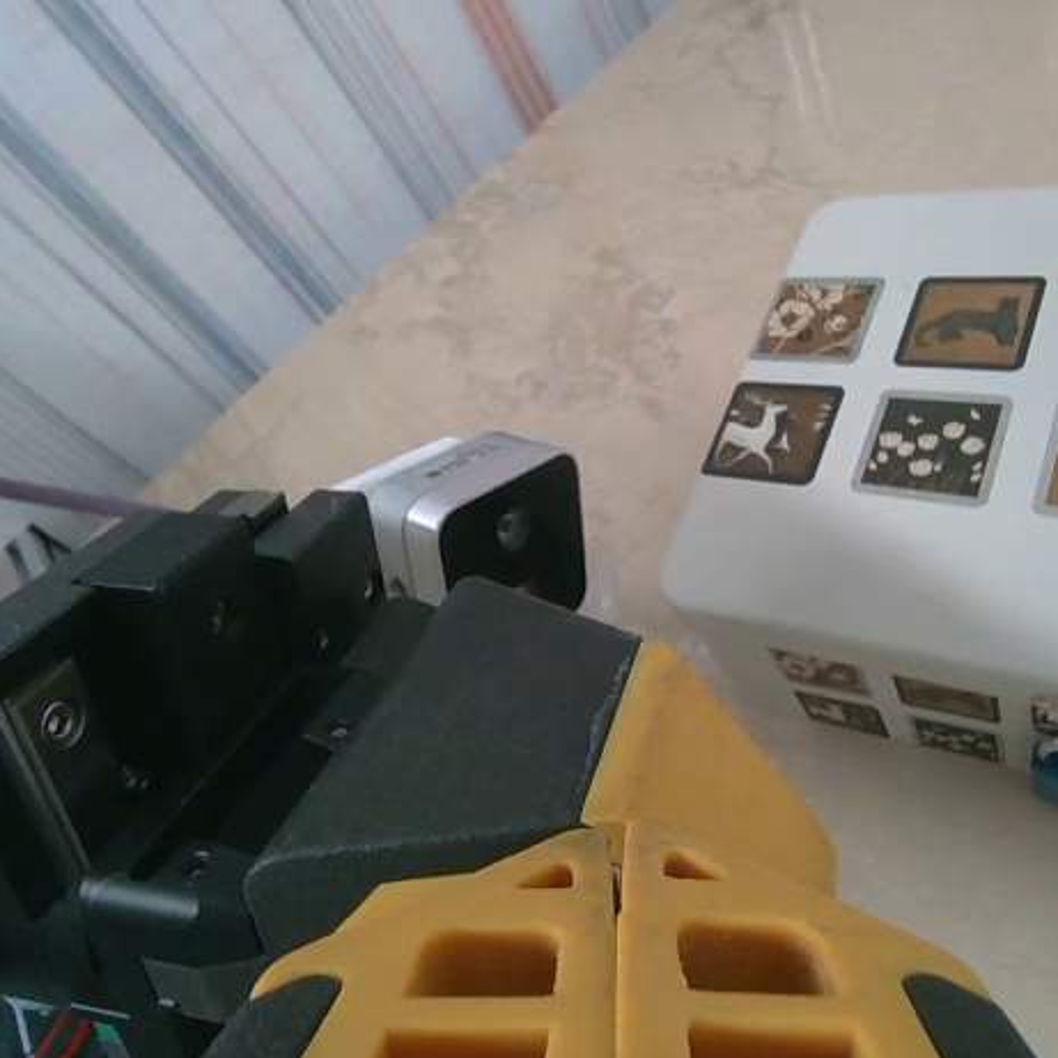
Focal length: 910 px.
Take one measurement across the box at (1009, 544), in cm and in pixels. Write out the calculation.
Real size ≈ 18.9 cm
Edge pixels: (1009, 193), (1009, 765)
Apparent size = 765 − 193 = 572 px
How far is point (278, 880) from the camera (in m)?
0.10
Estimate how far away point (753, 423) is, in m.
0.30
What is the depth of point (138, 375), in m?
0.61
